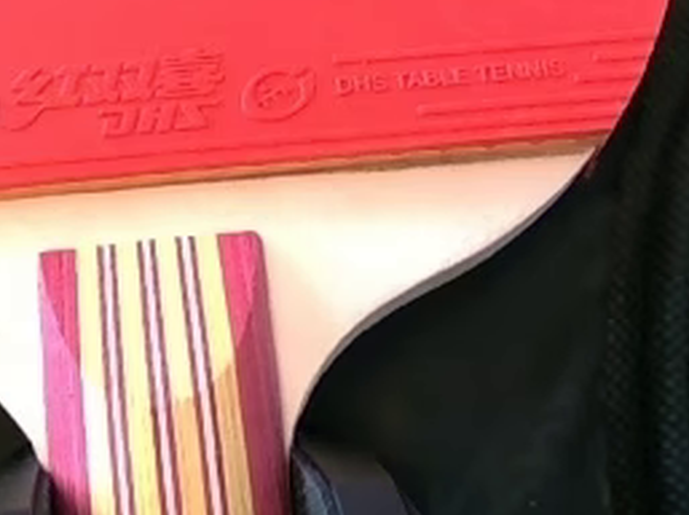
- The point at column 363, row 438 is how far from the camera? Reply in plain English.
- It's 134 mm away.
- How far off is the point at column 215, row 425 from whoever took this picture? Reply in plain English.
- 113 mm.
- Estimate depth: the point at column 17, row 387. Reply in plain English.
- About 115 mm from the camera.
